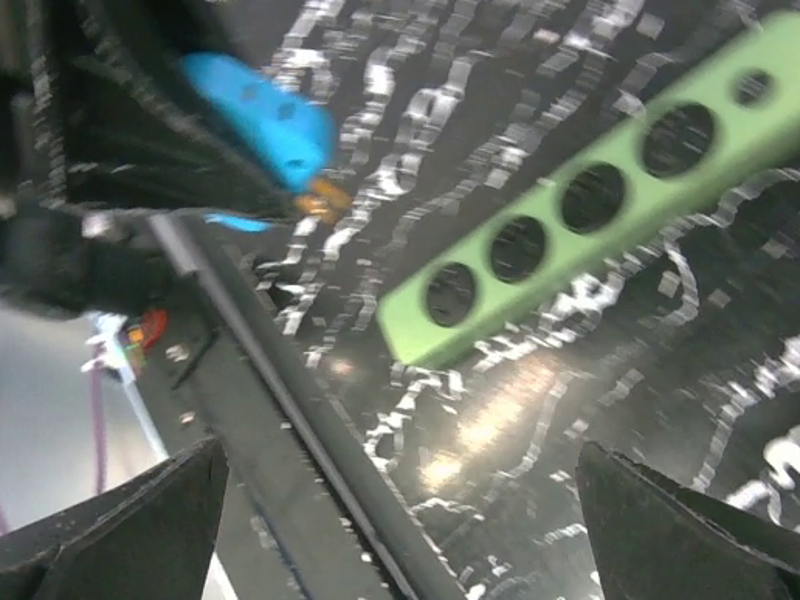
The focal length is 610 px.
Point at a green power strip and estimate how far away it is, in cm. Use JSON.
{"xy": [737, 117], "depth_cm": 26.6}
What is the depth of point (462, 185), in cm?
37.6
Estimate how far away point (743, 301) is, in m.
0.28
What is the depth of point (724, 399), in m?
0.29
